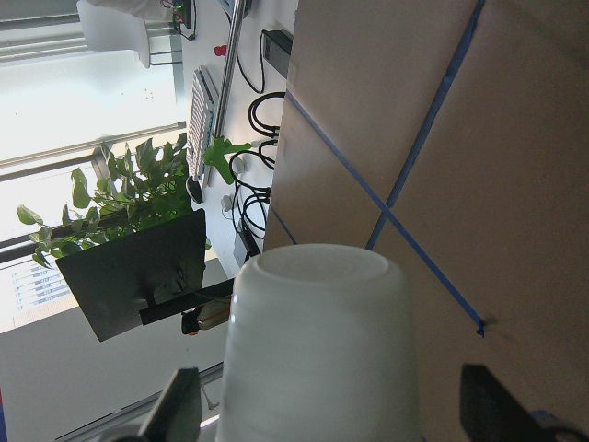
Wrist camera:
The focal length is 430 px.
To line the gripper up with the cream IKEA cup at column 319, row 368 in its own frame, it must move 0.4 inches up.
